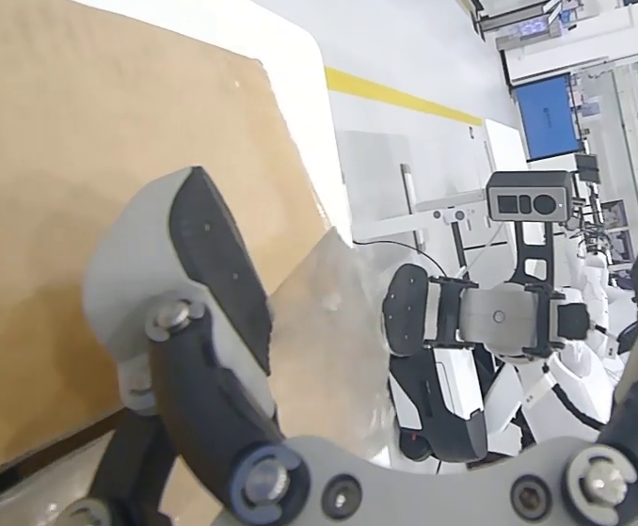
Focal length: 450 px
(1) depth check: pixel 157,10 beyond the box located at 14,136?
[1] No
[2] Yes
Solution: [2]
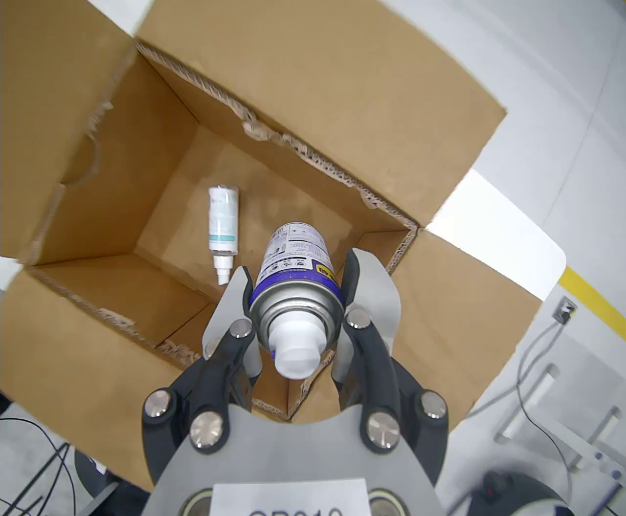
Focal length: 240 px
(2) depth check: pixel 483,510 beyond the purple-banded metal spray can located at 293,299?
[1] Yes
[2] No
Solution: [1]
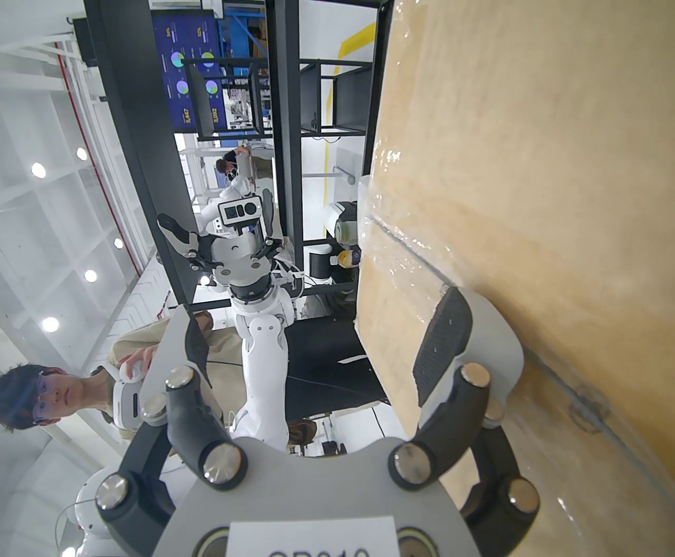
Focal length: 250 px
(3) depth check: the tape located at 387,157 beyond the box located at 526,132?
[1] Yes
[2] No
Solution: [1]
